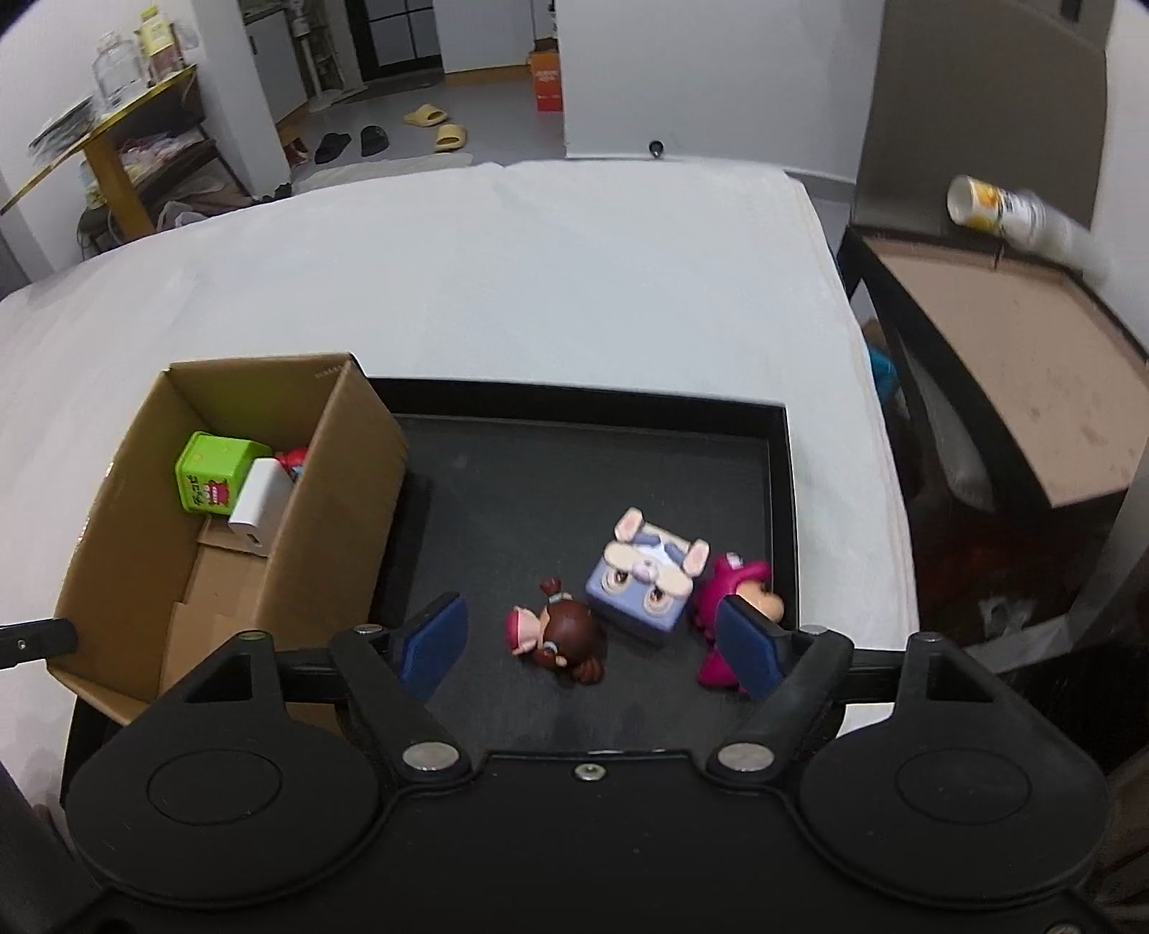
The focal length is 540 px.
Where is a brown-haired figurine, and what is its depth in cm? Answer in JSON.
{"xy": [564, 636], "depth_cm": 23.3}
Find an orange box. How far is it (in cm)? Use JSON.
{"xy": [544, 63], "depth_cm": 160.4}
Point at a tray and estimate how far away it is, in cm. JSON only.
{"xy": [520, 484], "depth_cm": 30.8}
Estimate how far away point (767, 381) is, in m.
0.34
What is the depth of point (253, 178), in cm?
139.1
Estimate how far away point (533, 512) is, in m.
0.30
